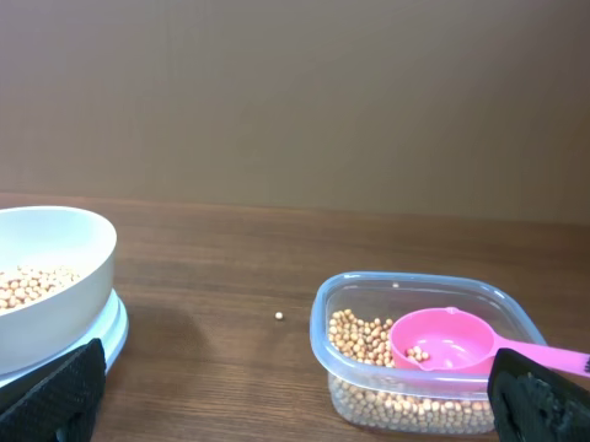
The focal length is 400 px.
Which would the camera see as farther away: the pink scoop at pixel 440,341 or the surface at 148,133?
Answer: the surface at 148,133
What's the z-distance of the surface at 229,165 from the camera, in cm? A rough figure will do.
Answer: Maybe 61 centimeters.
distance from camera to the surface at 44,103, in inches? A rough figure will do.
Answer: The surface at 44,103 sits about 23 inches away.
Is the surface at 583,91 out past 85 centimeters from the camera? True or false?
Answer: False
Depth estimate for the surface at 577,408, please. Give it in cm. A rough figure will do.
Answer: 7 centimeters or so.
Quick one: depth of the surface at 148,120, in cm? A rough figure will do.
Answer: I'd estimate 59 centimeters.
